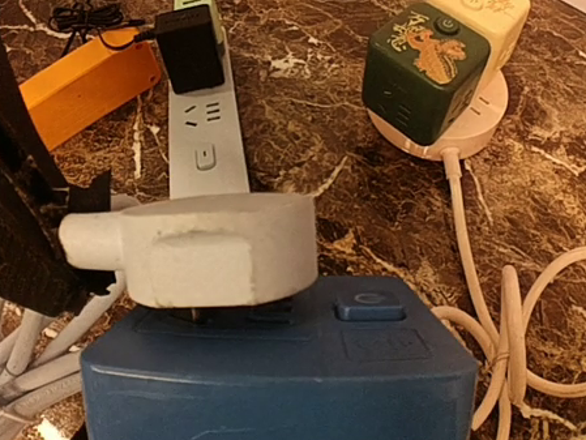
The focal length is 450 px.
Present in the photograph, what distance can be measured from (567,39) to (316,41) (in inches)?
9.36

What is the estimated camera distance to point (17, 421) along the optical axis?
0.394 ft

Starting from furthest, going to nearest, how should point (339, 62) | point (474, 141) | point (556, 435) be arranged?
point (339, 62)
point (474, 141)
point (556, 435)

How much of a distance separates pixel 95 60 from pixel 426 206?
9.90 inches

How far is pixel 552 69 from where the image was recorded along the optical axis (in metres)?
0.324

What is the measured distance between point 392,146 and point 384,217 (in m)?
0.053

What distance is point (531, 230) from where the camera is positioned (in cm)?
26.9

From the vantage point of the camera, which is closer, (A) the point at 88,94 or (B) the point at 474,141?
(B) the point at 474,141

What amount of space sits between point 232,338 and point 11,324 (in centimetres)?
26.1

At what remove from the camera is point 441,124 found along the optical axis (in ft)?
0.792

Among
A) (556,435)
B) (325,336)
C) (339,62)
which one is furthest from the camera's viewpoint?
(339,62)

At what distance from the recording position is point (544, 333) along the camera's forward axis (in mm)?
242

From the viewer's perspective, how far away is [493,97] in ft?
0.909

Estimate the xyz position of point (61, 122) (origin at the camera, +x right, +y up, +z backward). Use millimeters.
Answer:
(-174, 71, -300)

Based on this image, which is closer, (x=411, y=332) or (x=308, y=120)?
(x=411, y=332)

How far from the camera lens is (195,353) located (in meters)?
0.062

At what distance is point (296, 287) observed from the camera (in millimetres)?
71

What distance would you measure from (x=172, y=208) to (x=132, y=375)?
0.031m

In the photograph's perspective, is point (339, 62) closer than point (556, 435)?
No

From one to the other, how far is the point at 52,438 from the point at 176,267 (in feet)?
0.795

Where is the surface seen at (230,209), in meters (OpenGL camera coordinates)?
(-0.010, 0.002, -0.069)

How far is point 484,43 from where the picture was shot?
222 millimetres

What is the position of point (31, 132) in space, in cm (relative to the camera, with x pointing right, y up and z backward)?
(-5.6, 1.8, -8.4)
